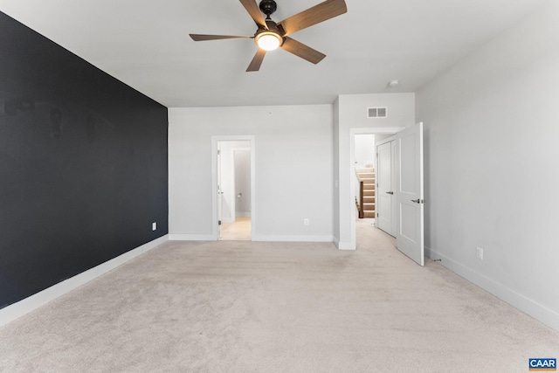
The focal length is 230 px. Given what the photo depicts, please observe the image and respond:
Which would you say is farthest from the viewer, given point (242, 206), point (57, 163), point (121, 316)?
point (242, 206)

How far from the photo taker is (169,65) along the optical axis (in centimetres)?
285

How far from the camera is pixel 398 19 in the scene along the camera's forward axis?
2.05 metres

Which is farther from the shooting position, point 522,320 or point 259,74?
point 259,74

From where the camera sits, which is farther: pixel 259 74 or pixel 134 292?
pixel 259 74

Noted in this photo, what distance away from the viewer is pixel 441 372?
1397mm

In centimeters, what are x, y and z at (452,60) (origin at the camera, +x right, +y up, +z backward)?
(211, 153, -278)

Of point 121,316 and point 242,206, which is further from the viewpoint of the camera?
point 242,206

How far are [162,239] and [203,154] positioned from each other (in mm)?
1795

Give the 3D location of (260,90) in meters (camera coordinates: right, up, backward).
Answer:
(-0.30, 1.54, -3.66)

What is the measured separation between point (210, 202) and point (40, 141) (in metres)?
2.58

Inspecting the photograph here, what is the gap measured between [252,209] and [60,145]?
2810mm

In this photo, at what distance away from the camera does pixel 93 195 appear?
2828 millimetres

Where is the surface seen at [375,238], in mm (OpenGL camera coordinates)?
(1903, -1043, -4555)

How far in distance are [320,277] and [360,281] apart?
0.46 m

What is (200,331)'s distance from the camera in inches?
70.4

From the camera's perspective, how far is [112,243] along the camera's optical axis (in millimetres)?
3105

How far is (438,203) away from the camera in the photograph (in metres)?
3.23

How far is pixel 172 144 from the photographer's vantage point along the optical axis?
4.54 m

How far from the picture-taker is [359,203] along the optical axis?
7254 millimetres

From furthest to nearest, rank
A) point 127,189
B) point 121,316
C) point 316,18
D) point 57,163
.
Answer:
point 127,189, point 57,163, point 121,316, point 316,18

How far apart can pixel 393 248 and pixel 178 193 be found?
4.10 meters

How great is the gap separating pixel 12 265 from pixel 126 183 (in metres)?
1.60
